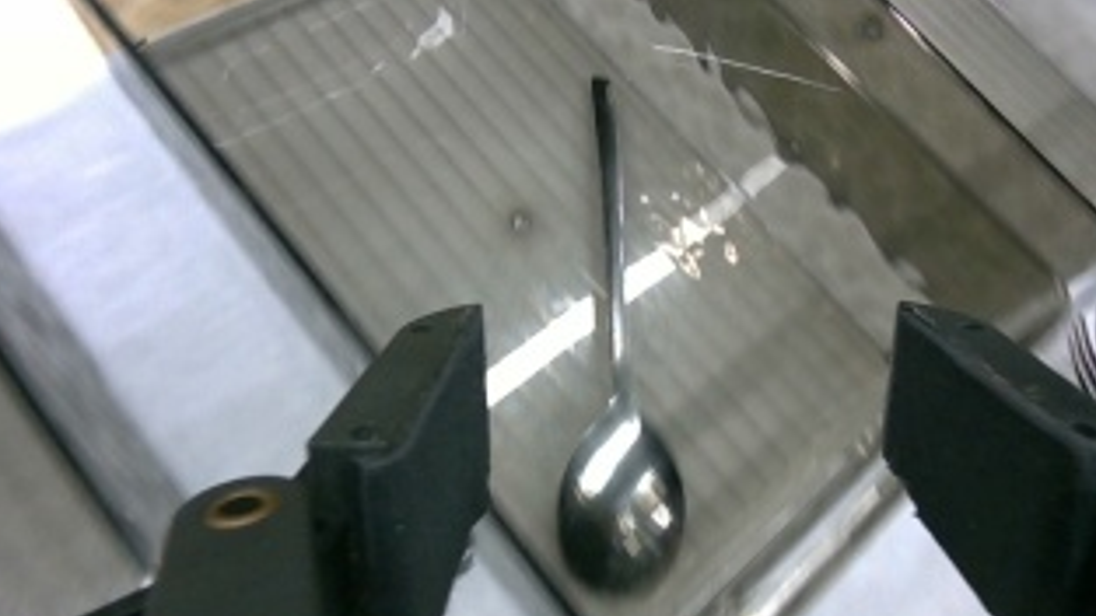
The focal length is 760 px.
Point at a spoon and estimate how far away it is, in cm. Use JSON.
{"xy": [621, 505], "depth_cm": 22.4}
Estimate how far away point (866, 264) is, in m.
0.266
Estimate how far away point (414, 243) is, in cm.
24.7
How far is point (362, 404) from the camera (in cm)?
7.6
